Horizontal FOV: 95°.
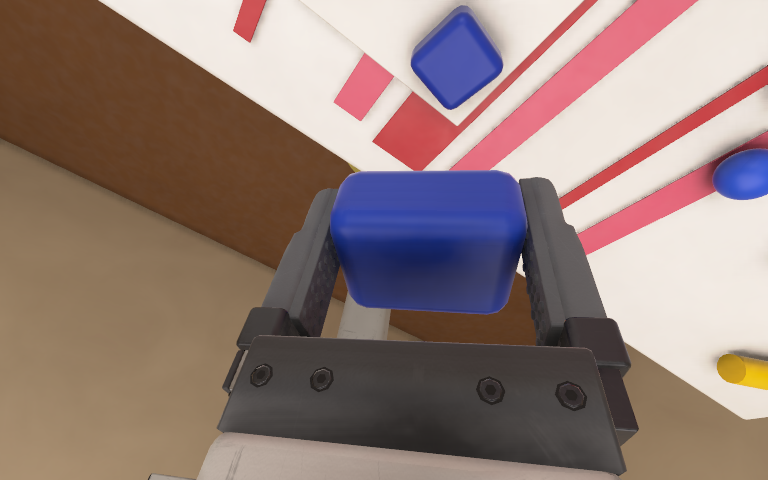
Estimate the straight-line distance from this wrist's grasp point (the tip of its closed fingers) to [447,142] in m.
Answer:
0.197

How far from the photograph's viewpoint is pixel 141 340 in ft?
4.295

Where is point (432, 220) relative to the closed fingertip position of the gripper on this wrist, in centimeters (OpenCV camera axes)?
(-0.2, 0.9, -3.0)

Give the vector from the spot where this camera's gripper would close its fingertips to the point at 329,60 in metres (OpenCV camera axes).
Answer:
(-0.059, -0.126, 0.145)

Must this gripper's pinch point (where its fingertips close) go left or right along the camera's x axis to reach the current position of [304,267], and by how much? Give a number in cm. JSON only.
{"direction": "left", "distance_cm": 4.0}

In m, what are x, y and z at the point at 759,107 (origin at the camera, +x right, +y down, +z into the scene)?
(0.277, -0.098, 0.258)

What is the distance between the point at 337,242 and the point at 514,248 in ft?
0.172

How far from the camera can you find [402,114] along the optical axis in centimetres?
29.5

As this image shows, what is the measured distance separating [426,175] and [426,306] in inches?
1.84

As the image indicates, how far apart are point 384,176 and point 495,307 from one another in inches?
2.32

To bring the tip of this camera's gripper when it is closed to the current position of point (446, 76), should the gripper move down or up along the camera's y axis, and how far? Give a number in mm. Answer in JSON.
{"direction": "up", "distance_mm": 98}

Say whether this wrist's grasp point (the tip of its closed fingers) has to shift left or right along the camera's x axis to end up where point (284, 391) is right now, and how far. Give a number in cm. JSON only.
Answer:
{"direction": "left", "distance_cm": 3.5}

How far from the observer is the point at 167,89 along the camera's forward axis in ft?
3.695

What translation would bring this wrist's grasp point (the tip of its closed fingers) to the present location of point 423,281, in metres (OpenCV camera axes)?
(-0.003, 0.028, -0.014)

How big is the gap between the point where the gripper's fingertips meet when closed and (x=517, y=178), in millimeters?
233

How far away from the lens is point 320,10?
0.243 meters

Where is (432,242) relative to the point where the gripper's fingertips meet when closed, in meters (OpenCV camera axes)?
(-0.002, 0.015, -0.028)

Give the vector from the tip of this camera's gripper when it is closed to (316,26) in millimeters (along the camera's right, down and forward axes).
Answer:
(-66, -142, 128)

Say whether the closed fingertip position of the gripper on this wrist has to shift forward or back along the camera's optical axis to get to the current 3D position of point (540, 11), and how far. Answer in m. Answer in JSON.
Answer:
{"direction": "forward", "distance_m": 0.099}

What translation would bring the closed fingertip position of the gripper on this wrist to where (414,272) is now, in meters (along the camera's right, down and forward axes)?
(-0.006, 0.025, -0.017)
